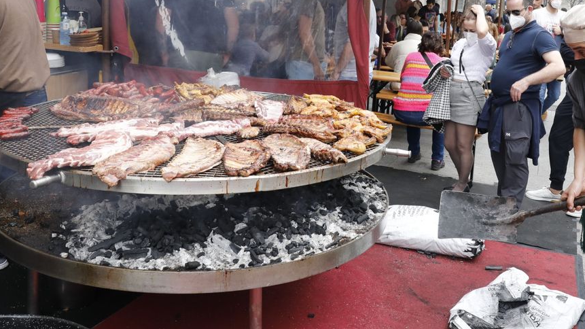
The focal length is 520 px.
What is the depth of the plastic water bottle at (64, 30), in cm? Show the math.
Edges: (65, 11), (64, 44)
Actual size ≈ 38.0 cm
Apparent size = √((65 - 64)² + (44 - 11)²) = 33 px
Distance = focal length · actual size / apparent size = 520 · 38.0 / 33 = 598.8 cm
